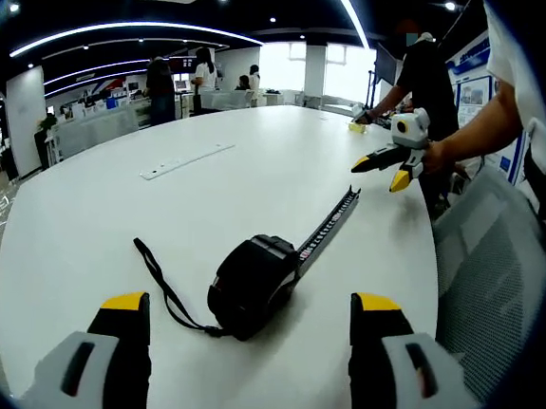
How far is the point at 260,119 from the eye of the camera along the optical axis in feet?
3.414

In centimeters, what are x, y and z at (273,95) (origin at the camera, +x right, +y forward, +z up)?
(4.0, 521.3, 317.5)

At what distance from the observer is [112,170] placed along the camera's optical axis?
1.360 feet

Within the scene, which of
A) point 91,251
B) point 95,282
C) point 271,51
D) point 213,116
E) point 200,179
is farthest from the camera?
point 271,51

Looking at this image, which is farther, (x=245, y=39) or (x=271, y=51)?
(x=271, y=51)

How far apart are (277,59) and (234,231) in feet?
22.714

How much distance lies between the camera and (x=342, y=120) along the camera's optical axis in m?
1.417

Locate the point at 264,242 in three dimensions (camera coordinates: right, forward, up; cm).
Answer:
(-0.6, 15.0, -2.9)

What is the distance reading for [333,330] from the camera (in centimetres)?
16.6

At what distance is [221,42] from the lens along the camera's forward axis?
4.939 metres

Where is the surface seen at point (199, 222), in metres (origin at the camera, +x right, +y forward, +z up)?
(-0.109, 0.285, -0.027)

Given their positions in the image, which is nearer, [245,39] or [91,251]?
[91,251]

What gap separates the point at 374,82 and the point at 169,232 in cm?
237.6

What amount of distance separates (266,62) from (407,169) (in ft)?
22.954

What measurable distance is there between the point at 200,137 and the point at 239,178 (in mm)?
374

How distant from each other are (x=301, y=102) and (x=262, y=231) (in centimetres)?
616.4

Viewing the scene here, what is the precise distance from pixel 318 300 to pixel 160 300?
0.171 meters

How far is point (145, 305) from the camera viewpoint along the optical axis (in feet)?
0.267

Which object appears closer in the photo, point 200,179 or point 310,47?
point 200,179

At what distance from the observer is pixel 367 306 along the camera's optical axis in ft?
0.288

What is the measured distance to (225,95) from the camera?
1673 millimetres

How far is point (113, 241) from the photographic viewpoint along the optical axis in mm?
223

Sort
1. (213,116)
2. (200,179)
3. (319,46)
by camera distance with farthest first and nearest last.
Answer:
(319,46)
(213,116)
(200,179)
